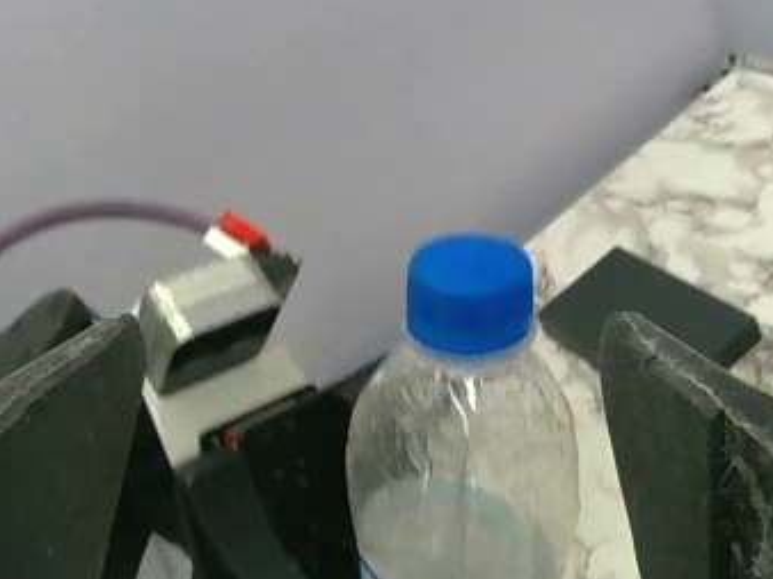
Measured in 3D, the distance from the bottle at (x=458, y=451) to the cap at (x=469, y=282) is 1.7 inches.
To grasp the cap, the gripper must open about 1.1 inches.
